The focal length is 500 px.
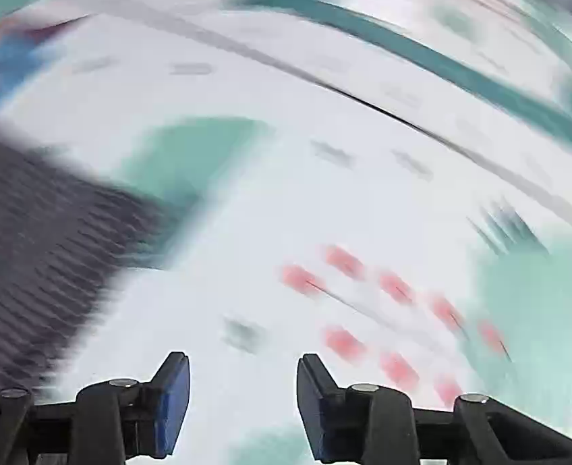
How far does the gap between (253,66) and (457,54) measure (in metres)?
0.337

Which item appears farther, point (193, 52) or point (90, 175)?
point (193, 52)

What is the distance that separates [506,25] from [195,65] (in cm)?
61.0

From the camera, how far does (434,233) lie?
1.637 ft

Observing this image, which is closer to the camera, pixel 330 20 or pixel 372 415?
pixel 372 415

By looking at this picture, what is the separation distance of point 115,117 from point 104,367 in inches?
10.77

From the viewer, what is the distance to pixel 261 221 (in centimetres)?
46.6

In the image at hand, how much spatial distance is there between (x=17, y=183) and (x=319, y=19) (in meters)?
0.480

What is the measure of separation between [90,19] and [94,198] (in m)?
0.316

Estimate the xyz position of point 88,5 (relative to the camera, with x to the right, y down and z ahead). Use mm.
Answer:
(-271, -323, 617)

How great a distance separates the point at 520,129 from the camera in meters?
0.640

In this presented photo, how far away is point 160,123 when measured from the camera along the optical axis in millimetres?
511

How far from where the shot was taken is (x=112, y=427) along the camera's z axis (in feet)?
0.247

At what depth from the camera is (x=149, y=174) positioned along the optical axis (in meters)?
0.470

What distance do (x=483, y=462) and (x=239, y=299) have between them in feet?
1.170

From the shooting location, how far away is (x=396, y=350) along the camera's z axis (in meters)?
0.418

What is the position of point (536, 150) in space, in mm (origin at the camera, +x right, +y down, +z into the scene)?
(345, -114, 622)

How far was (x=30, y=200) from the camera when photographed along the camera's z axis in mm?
420

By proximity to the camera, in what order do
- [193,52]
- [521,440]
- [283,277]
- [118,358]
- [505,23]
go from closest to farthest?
[521,440] < [118,358] < [283,277] < [193,52] < [505,23]

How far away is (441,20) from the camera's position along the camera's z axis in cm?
76.7

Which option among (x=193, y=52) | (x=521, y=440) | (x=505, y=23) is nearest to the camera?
(x=521, y=440)

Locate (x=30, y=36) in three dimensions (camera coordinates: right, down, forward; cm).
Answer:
(-33.0, -26.3, 56.3)

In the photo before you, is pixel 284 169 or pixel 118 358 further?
pixel 284 169
